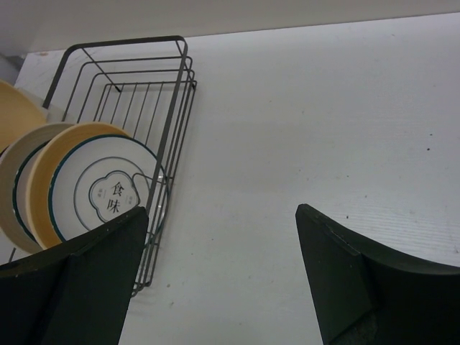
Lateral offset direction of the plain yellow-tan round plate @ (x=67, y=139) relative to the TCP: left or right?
left

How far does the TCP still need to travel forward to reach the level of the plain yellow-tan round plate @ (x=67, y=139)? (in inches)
6.9

